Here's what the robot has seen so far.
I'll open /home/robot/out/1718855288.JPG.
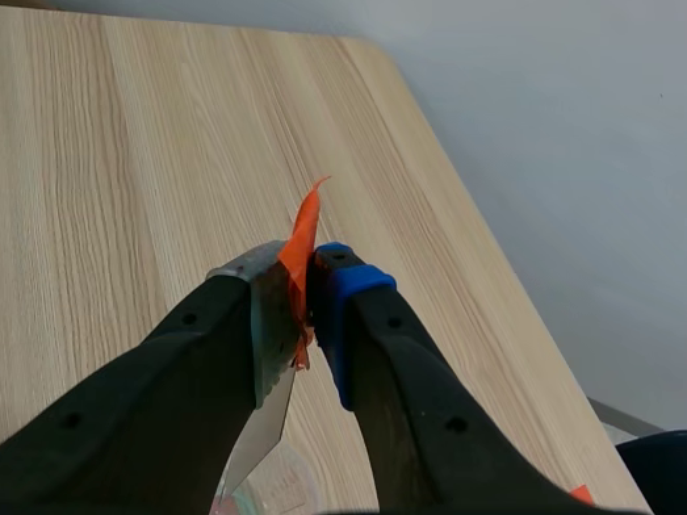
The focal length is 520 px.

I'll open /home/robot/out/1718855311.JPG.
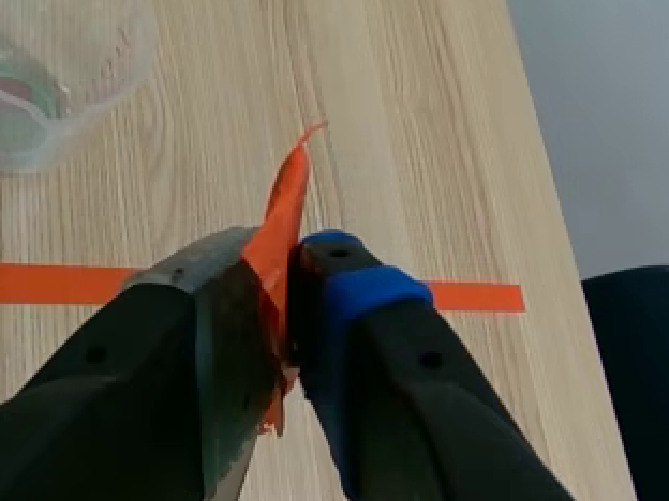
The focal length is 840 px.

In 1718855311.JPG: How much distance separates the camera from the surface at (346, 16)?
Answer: 58.7 centimeters
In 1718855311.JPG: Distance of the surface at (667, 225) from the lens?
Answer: 121.0 centimeters
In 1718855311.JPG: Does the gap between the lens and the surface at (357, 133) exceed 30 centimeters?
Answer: yes
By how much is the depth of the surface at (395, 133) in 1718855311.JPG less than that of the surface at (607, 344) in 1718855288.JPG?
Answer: 64.3 centimeters
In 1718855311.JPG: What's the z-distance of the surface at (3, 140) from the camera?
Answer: 39.9 centimeters
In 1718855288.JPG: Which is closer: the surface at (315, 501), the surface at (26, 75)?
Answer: the surface at (315, 501)
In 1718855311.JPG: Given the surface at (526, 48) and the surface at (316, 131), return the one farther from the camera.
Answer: the surface at (526, 48)
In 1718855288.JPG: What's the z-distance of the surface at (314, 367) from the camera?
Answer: 46.2 centimeters
